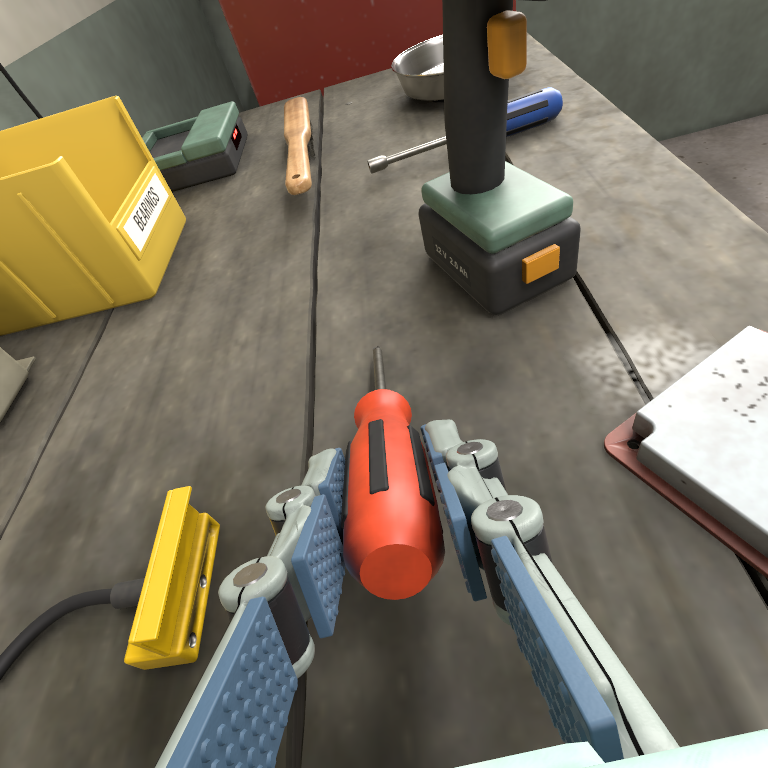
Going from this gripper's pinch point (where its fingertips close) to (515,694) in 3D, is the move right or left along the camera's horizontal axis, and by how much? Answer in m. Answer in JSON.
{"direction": "right", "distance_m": 0.047}

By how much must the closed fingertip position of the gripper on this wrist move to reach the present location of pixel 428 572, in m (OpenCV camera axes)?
(0.011, 0.016, -0.037)

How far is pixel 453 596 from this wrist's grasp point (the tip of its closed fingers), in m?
0.071

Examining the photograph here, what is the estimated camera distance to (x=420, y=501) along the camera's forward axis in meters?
0.138

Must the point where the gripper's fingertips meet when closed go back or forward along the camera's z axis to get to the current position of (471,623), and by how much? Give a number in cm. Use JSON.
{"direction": "forward", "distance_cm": 2.7}

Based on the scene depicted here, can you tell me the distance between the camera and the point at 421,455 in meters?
0.165

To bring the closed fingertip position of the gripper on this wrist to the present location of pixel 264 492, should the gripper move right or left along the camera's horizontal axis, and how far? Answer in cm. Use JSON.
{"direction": "left", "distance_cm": 6.8}

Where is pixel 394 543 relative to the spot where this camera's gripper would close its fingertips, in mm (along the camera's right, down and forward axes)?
(1, 6, -41)

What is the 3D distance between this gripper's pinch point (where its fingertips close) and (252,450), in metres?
0.140

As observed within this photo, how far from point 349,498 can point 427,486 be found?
2.5 cm

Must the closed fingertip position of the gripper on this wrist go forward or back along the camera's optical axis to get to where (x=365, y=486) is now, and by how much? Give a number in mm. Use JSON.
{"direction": "back", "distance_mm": 22}

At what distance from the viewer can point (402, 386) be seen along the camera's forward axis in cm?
28.7

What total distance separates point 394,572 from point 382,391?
98mm

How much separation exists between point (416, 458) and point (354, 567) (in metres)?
0.043

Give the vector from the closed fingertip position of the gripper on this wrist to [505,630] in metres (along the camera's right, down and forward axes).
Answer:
(0.047, 0.063, 0.023)

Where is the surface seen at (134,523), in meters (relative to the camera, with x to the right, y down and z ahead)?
(-0.142, 0.079, 0.266)

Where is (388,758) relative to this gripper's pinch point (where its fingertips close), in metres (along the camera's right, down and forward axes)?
(0.000, 0.100, 0.005)

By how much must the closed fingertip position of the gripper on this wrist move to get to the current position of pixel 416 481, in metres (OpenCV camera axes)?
(0.008, -0.006, -0.020)

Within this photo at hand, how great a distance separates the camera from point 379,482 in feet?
0.465

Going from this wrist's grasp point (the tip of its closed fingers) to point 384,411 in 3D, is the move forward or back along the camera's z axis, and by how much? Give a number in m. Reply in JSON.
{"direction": "forward", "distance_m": 0.030}
